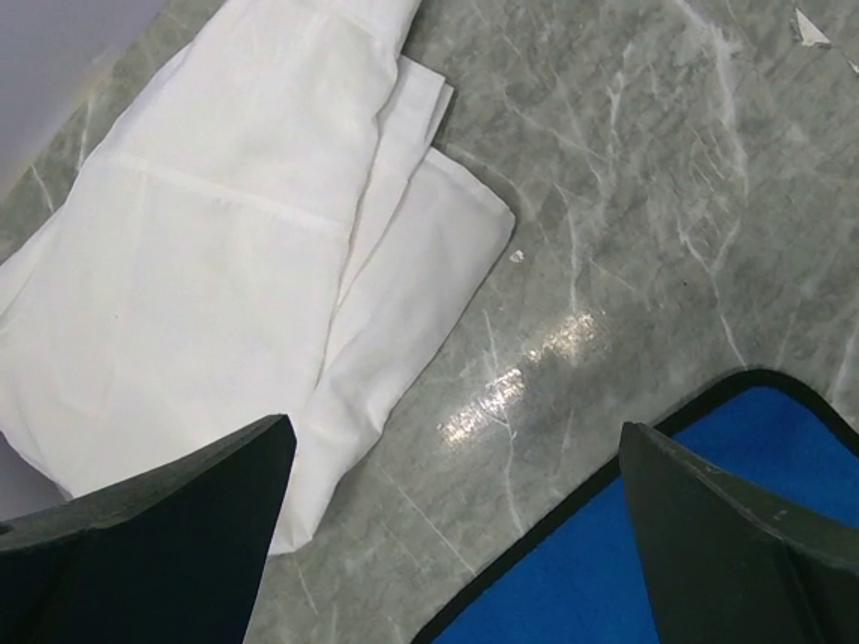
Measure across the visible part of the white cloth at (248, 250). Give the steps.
Real span: about 23.2 cm
Edges: (98, 149), (422, 368)
Span in pixels = sqrt((422 - 98)^2 + (368 - 149)^2) = 391 px
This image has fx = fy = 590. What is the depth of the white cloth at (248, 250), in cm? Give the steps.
Distance from the camera = focal length * real span / span in pixels = 590 * 23.2 / 391 = 35.0 cm
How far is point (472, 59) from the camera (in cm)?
32.0
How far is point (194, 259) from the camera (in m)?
0.338
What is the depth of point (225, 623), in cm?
11.2
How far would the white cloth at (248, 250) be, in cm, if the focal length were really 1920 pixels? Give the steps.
Distance from the camera = focal length * real span / span in pixels = 1920 * 23.2 / 391 = 113.9 cm
